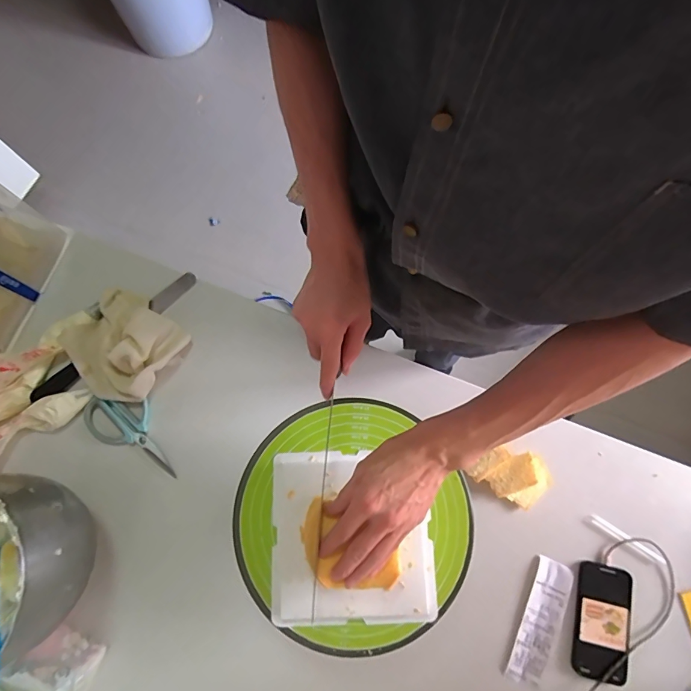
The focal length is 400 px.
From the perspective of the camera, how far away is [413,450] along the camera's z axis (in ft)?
1.329

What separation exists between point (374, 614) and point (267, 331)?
0.452 metres

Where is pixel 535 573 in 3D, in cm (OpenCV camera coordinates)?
(28.1, 33.8, 59.5)

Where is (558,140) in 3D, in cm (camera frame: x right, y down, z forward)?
(11.1, -10.7, 21.0)

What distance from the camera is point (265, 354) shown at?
70.1 centimetres

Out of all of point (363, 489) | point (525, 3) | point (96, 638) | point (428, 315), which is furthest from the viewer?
point (96, 638)

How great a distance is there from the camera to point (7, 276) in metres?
0.621

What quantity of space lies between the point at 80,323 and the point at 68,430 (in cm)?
17.2

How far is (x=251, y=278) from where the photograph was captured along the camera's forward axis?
5.367 ft

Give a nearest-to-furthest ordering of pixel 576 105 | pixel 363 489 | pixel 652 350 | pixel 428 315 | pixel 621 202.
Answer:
pixel 576 105
pixel 621 202
pixel 652 350
pixel 363 489
pixel 428 315

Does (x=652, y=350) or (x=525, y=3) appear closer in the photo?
(x=525, y=3)

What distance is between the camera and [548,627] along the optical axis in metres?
0.580

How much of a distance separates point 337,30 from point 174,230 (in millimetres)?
1452

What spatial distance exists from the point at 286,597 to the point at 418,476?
0.722 feet

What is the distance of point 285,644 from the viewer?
0.584m

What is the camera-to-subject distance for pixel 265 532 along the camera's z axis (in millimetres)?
490

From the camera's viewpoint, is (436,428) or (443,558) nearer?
(436,428)

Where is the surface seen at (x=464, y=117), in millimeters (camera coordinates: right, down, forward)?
(68, -131, 231)

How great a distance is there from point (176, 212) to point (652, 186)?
1.641 metres

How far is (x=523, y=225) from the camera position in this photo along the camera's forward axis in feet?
0.914

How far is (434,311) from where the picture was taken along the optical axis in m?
0.476

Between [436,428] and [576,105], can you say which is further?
[436,428]

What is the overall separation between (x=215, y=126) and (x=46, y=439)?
1.575 m
